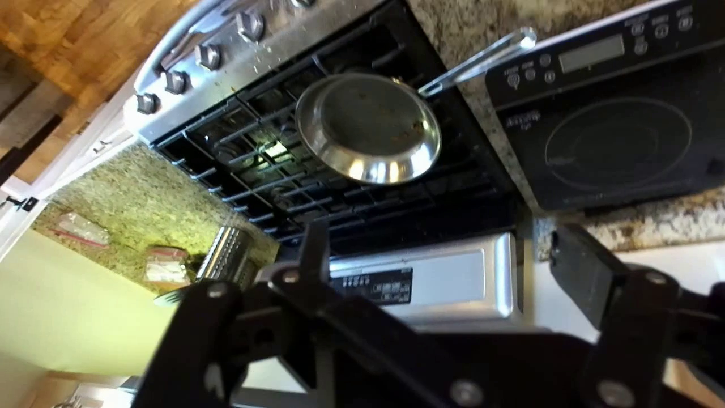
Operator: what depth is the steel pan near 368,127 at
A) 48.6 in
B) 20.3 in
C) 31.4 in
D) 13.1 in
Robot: C)
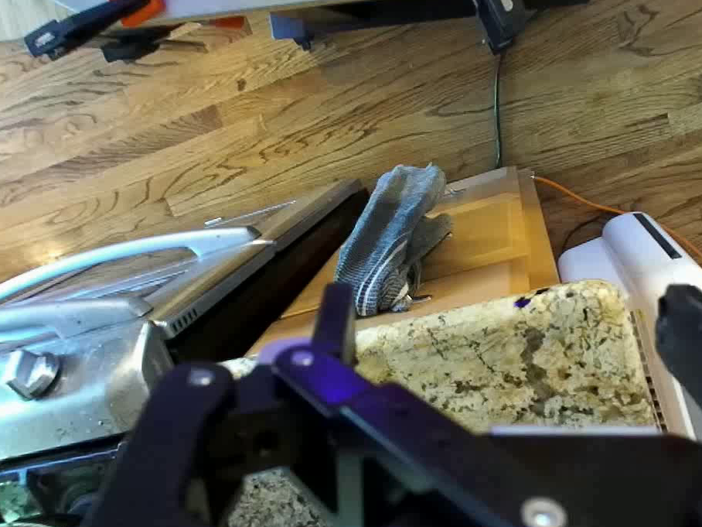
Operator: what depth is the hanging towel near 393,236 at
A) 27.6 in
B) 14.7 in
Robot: A)
